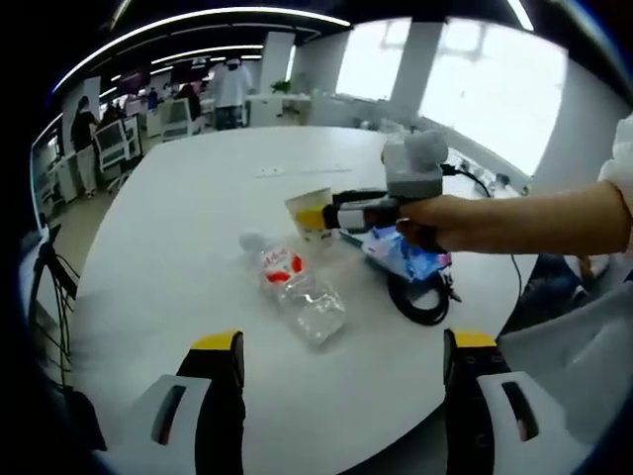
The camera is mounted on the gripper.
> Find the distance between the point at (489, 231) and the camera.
Estimated at 182 millimeters.
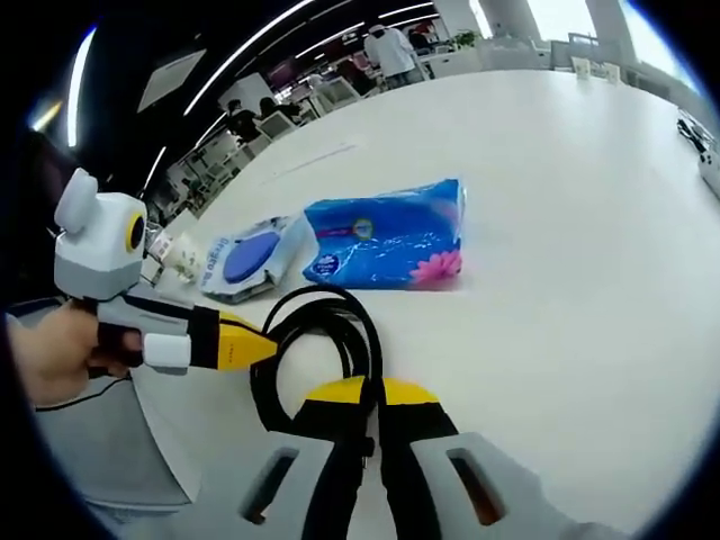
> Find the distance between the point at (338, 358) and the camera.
Estimated at 148 millimeters.
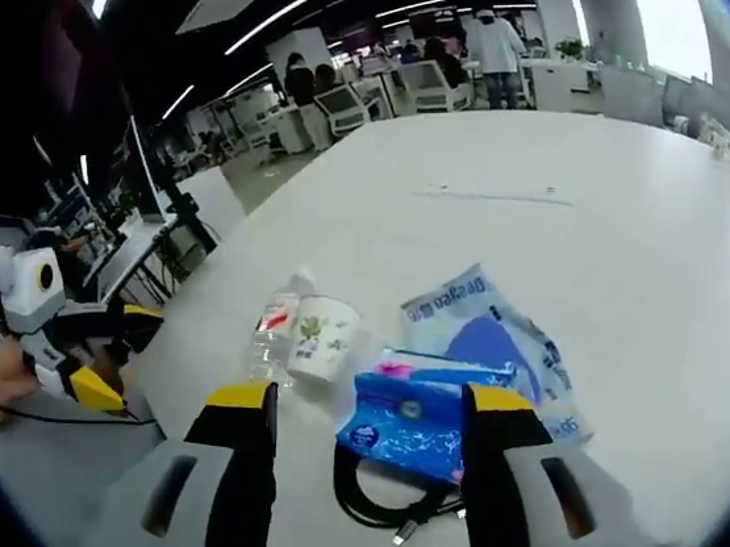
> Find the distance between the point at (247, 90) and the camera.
Estimated at 4467 millimeters.
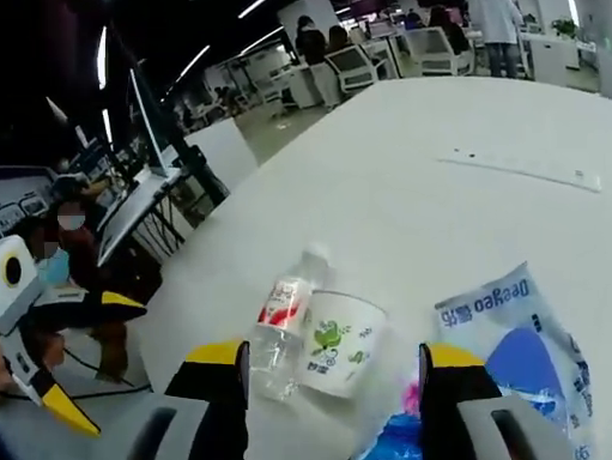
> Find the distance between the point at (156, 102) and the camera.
Estimated at 483 millimeters.
